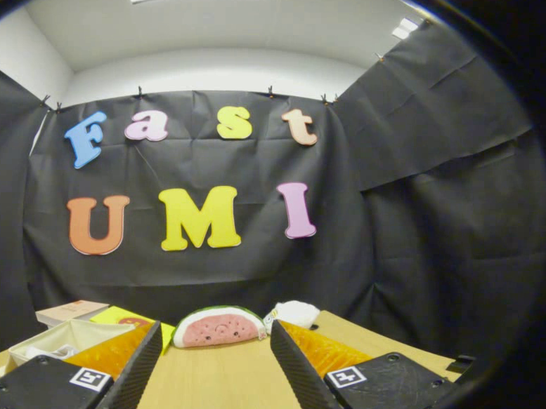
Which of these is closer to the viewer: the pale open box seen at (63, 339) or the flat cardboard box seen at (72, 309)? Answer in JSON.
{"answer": "pale open box"}

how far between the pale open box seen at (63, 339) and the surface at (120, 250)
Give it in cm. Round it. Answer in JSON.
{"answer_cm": 61}

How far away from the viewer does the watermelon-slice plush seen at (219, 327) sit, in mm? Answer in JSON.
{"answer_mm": 565}

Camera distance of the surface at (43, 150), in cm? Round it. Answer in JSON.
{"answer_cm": 74}

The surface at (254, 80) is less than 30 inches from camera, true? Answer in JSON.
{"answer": false}

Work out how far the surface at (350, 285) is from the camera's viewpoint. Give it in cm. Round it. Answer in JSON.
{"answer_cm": 107}

